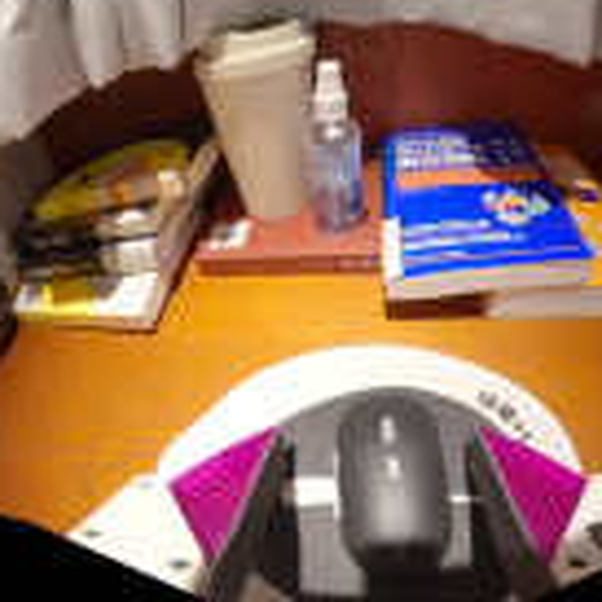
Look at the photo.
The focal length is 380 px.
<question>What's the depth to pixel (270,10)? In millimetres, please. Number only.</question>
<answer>227</answer>
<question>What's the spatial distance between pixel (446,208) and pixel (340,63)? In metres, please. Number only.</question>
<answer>0.19</answer>
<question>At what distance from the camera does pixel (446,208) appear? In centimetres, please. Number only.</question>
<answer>27</answer>
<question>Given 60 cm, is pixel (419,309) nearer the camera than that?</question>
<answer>yes</answer>
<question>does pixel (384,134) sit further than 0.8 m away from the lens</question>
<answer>no</answer>
